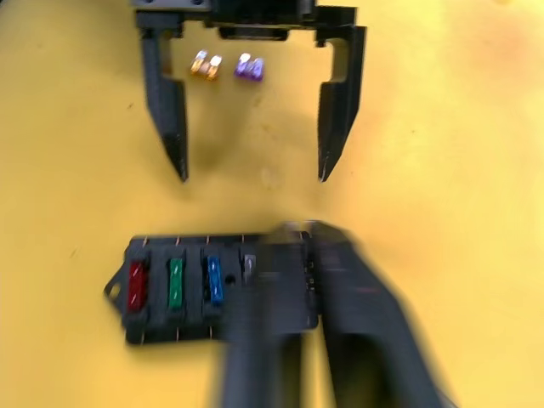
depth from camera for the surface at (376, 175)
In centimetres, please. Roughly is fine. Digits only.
21
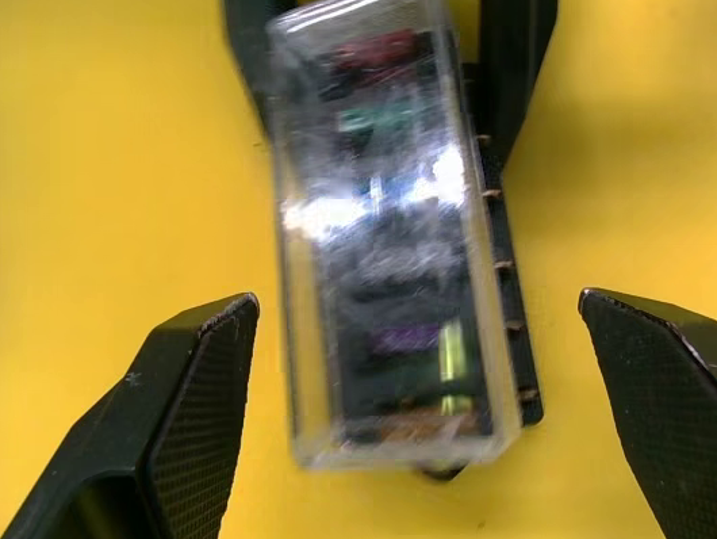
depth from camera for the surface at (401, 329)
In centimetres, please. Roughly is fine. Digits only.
11
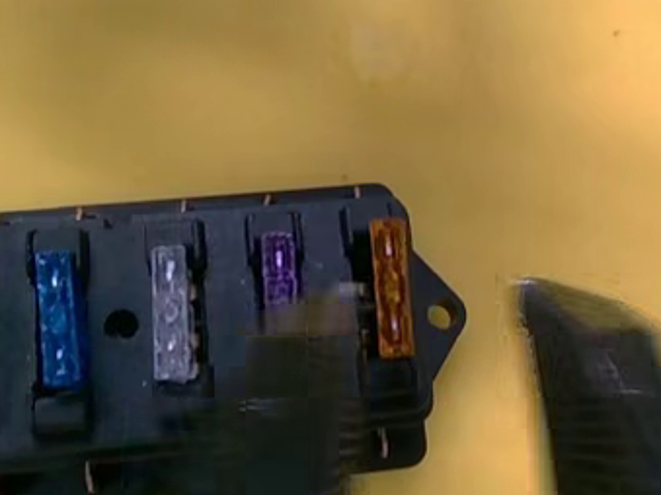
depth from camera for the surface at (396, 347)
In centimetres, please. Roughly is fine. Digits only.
12
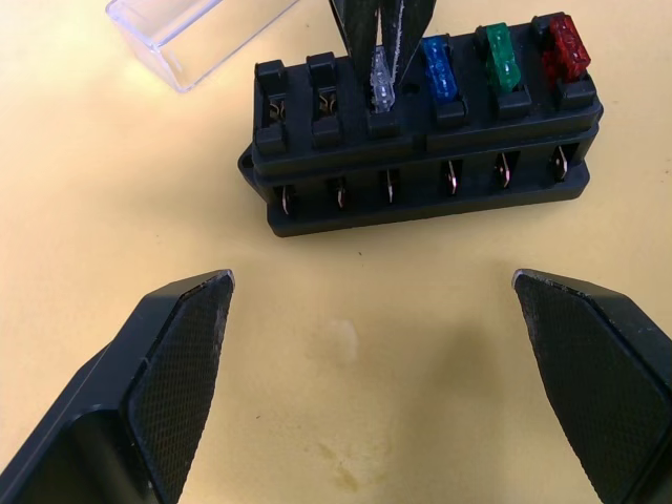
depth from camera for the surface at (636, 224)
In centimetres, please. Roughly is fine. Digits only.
11
